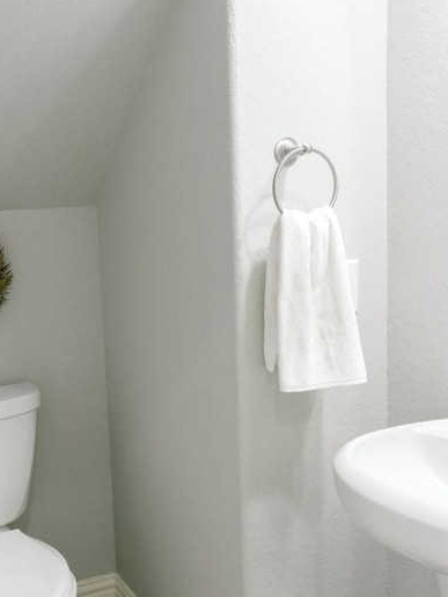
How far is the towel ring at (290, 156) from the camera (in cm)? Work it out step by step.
Opposite edges: (282, 138), (282, 212)
Physical size ~ 15.1 cm
Size in the image = 212 - 138 = 74 px
Focal length ~ 770 px
Depth = focal length * physical size / size in the image = 770 * 15.1 / 74 = 157.1 cm
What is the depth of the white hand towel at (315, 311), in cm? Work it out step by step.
Opposite edges: (291, 210), (318, 390)
Physical size ~ 36.4 cm
Size in the image = sqrt((318 - 291)**2 + (390 - 210)**2) = 182 px
Depth = focal length * physical size / size in the image = 770 * 36.4 / 182 = 154.0 cm
